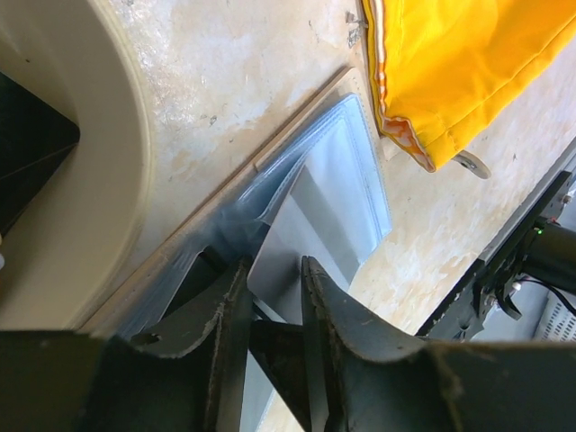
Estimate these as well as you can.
> Please estimate how far the surface at <567, 156> lies from the surface at <371, 299>. Answer in cm.
Roughly 35.4 cm
> Please estimate how far the surface at <429, 284> lies from the surface at <144, 410>. Answer in cm.
Roughly 29.8 cm
> Please estimate how far the surface at <474, 211> lies from the surface at <381, 305>. Answer in cm.
Roughly 12.0 cm
> the depth at the surface at <429, 284>, in cm?
Roughly 31.1 cm
